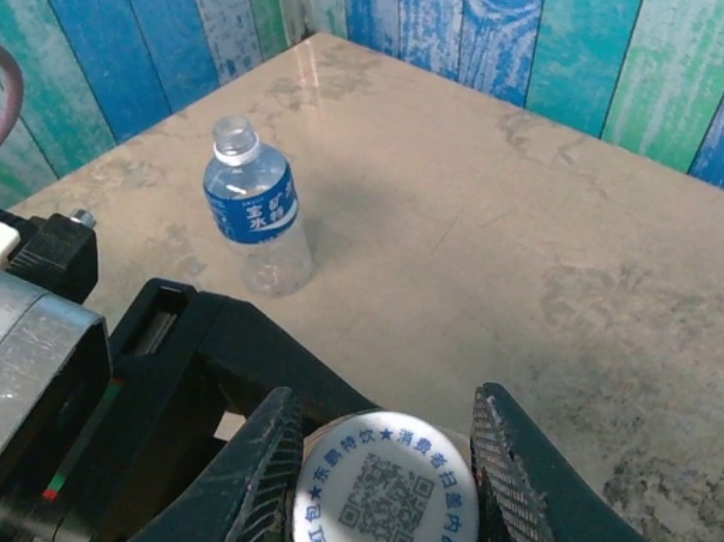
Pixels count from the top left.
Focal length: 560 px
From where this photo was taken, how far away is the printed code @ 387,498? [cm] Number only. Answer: 8.3
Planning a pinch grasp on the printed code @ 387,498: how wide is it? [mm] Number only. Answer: 11
